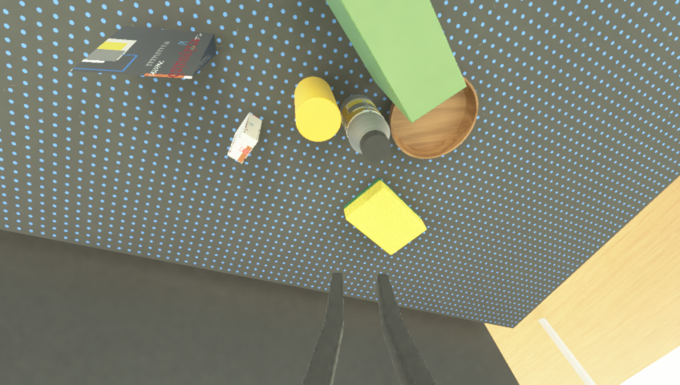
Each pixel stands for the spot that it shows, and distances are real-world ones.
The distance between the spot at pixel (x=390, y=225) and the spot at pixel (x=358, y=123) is 202 mm.
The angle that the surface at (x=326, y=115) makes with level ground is 0°.
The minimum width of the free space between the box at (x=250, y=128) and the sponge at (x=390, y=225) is 172 mm.
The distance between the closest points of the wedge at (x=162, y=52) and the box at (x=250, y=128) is 72 mm.
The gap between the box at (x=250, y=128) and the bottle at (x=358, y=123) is 98 mm.
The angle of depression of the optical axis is 56°.
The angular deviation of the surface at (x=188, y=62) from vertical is 11°.
